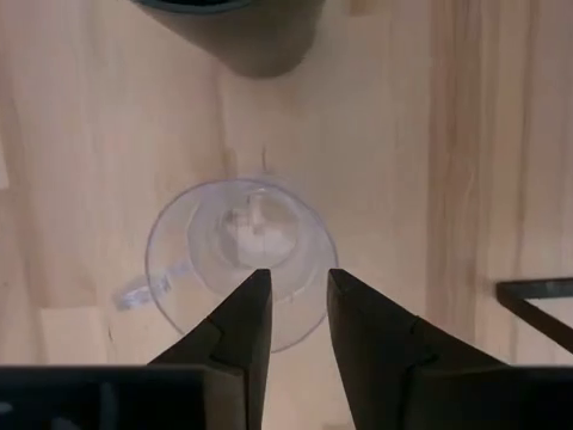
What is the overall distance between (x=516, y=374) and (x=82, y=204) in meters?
0.242

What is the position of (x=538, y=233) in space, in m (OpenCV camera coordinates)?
(0.141, 0.010, 0.221)

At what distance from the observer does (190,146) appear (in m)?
0.222

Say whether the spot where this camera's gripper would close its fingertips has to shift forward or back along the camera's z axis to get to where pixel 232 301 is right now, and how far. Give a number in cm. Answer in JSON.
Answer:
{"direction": "back", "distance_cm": 2.7}

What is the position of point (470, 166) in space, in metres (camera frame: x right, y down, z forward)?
(0.101, -0.026, 0.217)

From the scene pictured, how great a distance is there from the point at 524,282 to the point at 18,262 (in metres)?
0.307

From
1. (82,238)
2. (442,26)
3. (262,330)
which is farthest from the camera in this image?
(82,238)

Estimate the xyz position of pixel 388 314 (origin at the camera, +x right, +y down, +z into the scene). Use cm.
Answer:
(2.0, 2.0, 7.8)

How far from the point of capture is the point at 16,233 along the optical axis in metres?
0.236

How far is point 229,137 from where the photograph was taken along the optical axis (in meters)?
0.221

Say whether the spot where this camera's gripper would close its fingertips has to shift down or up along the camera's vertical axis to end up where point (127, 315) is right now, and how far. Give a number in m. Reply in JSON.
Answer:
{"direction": "down", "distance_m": 0.044}

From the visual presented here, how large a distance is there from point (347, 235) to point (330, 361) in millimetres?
79

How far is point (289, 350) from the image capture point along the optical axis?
23.9 cm

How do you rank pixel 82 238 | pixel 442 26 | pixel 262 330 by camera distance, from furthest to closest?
pixel 82 238 > pixel 442 26 > pixel 262 330

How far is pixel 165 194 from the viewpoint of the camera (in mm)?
227

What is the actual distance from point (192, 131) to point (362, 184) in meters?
0.101

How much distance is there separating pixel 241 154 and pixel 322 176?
4.8 cm

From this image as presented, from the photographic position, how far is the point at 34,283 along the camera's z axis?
9.46 inches

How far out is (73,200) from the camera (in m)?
0.231

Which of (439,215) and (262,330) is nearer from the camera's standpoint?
(262,330)

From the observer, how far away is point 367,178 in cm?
22.1

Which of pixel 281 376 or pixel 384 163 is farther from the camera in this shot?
pixel 281 376

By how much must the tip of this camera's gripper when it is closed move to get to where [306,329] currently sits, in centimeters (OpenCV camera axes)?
(0.6, 5.0, 12.7)

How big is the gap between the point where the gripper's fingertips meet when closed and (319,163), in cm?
12.2

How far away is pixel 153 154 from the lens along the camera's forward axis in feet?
0.735

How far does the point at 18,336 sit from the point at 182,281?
0.120 meters
